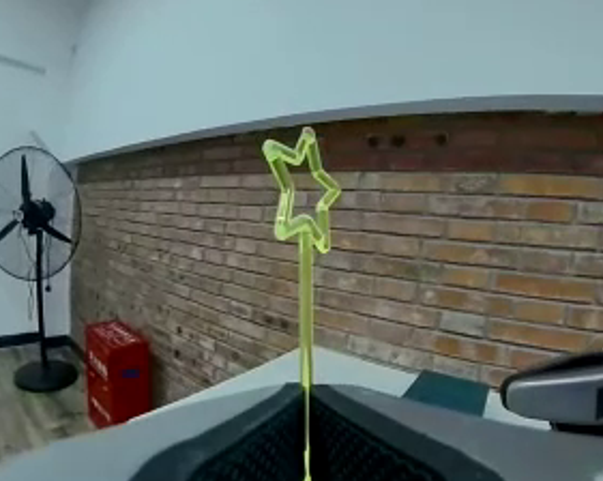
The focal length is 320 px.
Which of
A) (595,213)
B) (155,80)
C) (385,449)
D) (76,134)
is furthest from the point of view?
(76,134)

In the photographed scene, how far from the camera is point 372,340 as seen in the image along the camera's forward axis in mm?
875

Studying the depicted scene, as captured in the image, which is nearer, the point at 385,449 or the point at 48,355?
the point at 385,449

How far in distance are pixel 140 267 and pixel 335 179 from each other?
1148mm

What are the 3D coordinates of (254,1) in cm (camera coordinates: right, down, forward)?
(-16.5, -84.3, 97.5)

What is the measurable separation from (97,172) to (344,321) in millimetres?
1905

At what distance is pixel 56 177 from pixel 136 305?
100.3 centimetres

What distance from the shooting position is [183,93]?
3.831ft

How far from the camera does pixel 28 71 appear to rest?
1802 mm

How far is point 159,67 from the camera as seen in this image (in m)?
1.285

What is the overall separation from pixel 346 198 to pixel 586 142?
63.6 centimetres

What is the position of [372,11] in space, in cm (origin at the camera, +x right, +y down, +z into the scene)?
(18.9, -60.4, 73.8)

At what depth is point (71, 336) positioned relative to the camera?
218.6cm

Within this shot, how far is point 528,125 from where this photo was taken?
2.171 ft

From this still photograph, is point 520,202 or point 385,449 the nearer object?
point 385,449

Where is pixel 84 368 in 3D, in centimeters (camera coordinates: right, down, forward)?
(-152.4, 91.2, 195.7)

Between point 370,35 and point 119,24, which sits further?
point 119,24

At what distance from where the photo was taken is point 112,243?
1.744 metres

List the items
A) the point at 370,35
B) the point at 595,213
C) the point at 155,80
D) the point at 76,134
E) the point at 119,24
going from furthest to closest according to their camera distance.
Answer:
1. the point at 76,134
2. the point at 119,24
3. the point at 155,80
4. the point at 370,35
5. the point at 595,213

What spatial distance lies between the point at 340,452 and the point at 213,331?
123.7cm

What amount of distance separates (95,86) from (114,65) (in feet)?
0.854

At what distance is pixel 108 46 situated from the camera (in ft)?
5.451

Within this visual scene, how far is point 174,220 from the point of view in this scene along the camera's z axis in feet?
4.555
